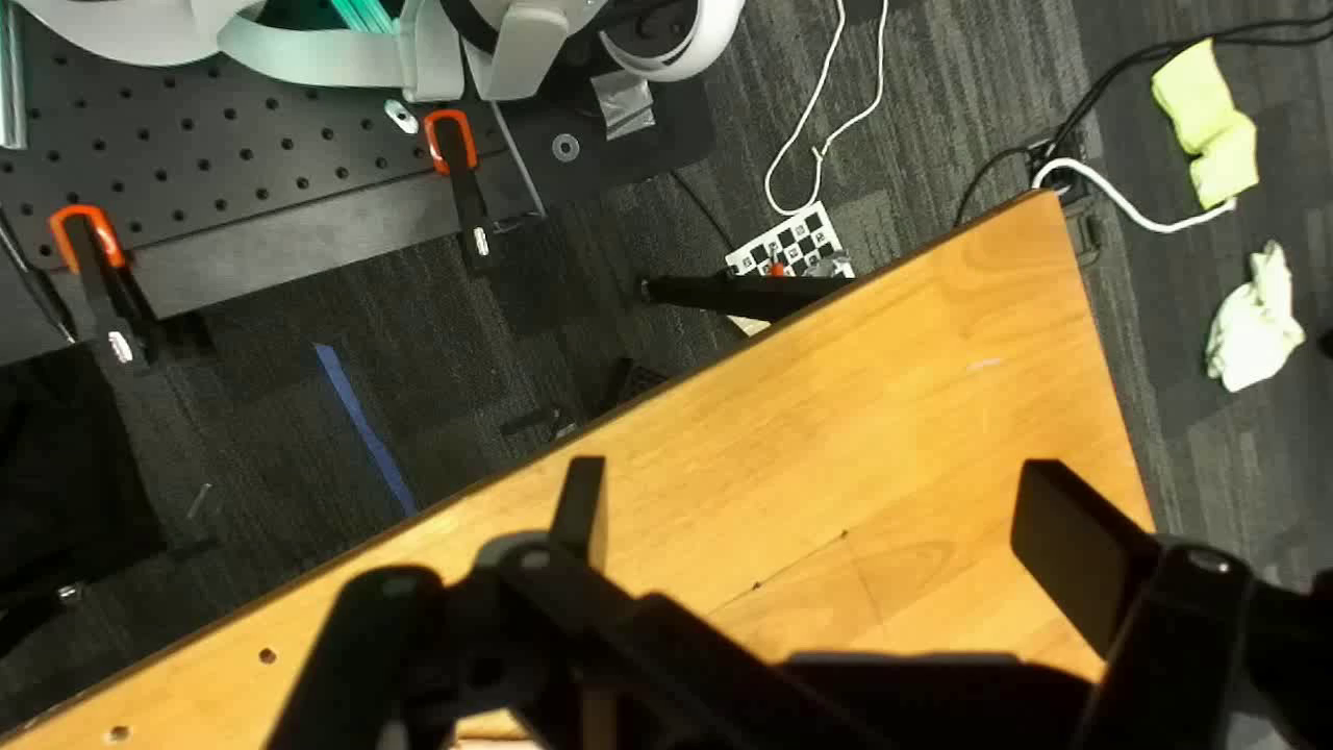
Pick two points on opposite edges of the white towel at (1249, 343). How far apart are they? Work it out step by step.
True size ≈ 28.2 cm
Endpoints: (1225, 385), (1291, 275)
Apparent size = √((1291 − 1225)² + (385 − 275)²) = 128 px
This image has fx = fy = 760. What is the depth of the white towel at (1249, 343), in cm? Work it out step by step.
Depth = focal length × true size ÷ apparent size = 760 × 28.2 ÷ 128 = 167.4 cm
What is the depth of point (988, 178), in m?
1.555
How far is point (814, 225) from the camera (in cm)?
146.0
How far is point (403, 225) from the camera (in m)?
0.529
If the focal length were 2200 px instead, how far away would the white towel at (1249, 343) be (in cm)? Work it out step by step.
Depth = focal length × true size ÷ apparent size = 2200 × 28.2 ÷ 128 = 484.7 cm
